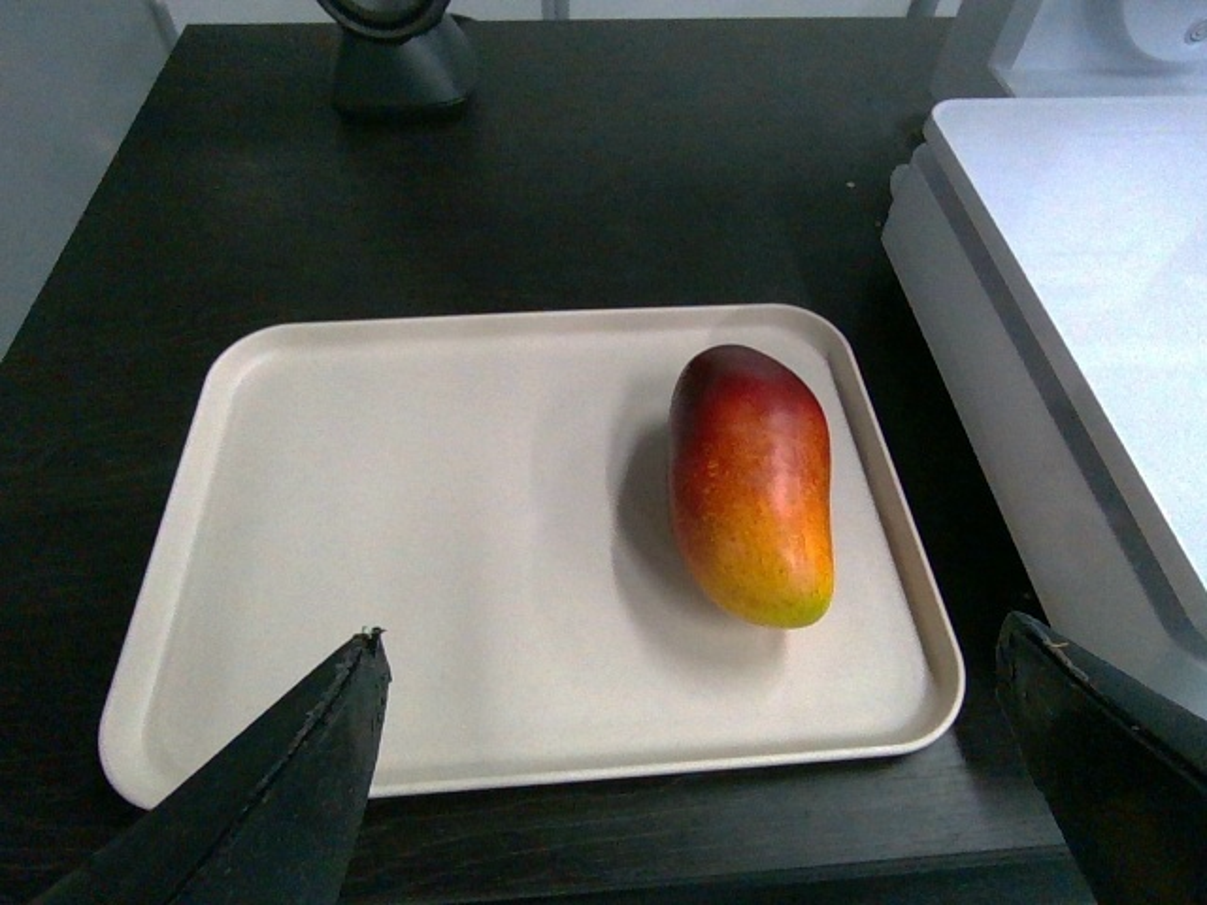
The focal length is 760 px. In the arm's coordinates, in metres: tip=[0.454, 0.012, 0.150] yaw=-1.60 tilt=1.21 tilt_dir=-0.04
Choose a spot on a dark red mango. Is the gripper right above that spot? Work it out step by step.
Dark red mango: pixel (751, 483)
Where the gripper would land: (636, 892)
Error right in the picture ≈ 0.041 m
Error up in the picture ≈ 0.114 m
Picture right, in the arm's axes = (cos(yaw), sin(yaw)) = (cos(-1.60), sin(-1.60)) = (-0.029, -1.000)
Picture up, in the arm's axes = (-sin(yaw), cos(yaw)) = (1.000, -0.029)
Move = error right × picture right + error up × picture up = 0.041 × (-0.029, -1.000) + 0.114 × (1.000, -0.029) = (0.113, -0.044) m
Target = tip + move = (0.454, 0.012) + (0.113, -0.044) = (0.567, -0.032) m
Length of the move = √(0.113² + (-0.044)²) = 0.121 m
Lined up (within 0.02 m)? 0.121 ≥ 0.02, so no
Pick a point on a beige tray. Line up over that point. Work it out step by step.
Beige tray: pixel (413, 510)
Where the gripper would land: (636, 892)
Error right in the picture ≈ -0.090 m
Error up in the picture ≈ 0.142 m
Picture right, in the arm's axes = (cos(yaw), sin(yaw)) = (cos(-1.60), sin(-1.60)) = (-0.029, -1.000)
Picture up, in the arm's axes = (-sin(yaw), cos(yaw)) = (1.000, -0.029)
Move = error right × picture right + error up × picture up = -0.090 × (-0.029, -1.000) + 0.142 × (1.000, -0.029) = (0.145, 0.086) m
Target = tip + move = (0.454, 0.012) + (0.145, 0.086) = (0.599, 0.098) m
Length of the move = √(0.145² + 0.086²) = 0.169 m
Lined up before the move (within 0.02 m)? 0.169 ≥ 0.02, so no
